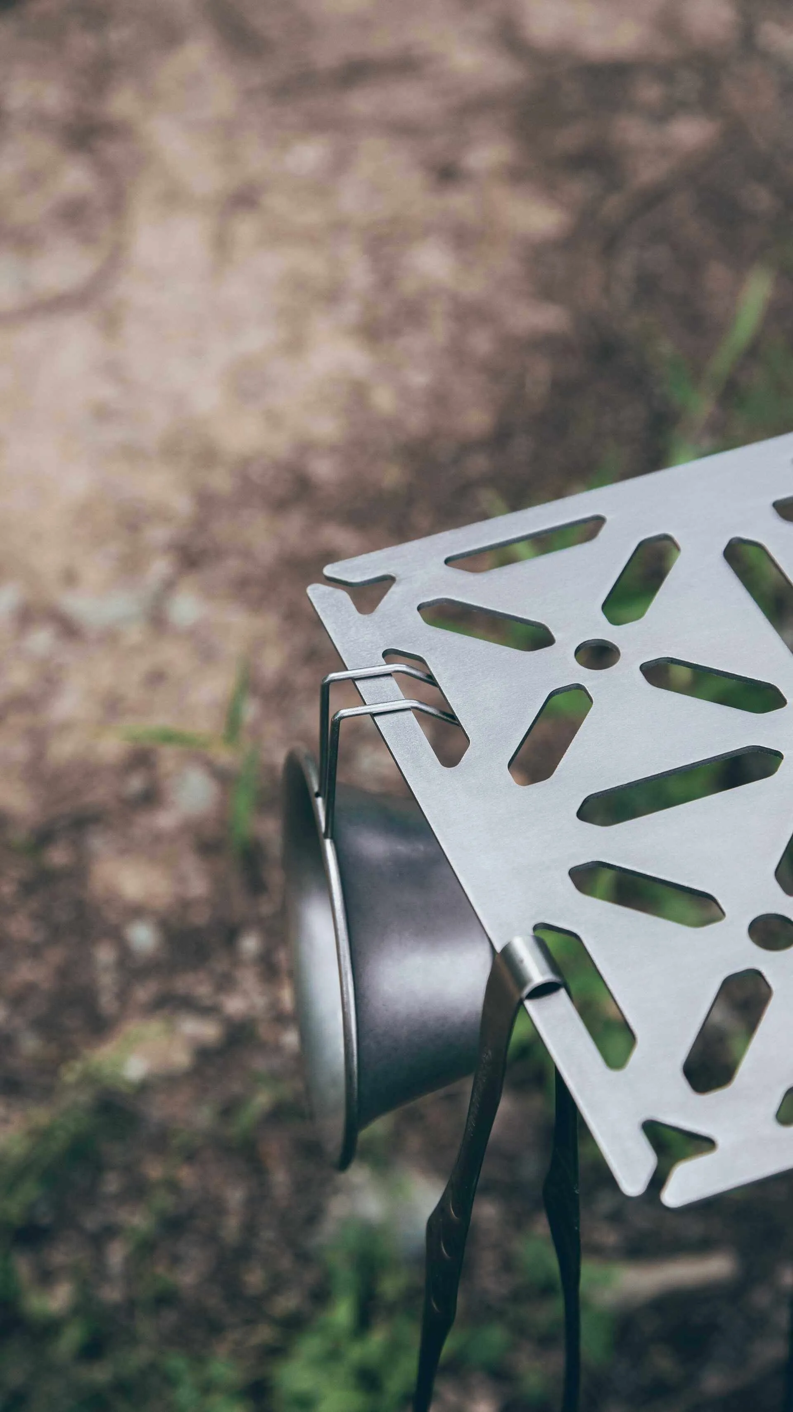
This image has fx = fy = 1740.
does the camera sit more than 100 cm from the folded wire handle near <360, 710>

No

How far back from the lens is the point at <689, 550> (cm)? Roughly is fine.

53 cm

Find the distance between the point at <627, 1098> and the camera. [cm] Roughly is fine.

46 cm

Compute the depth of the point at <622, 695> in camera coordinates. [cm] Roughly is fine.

51 cm

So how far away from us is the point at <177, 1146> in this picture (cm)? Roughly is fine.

75 cm

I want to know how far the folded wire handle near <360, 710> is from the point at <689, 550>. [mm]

114 mm

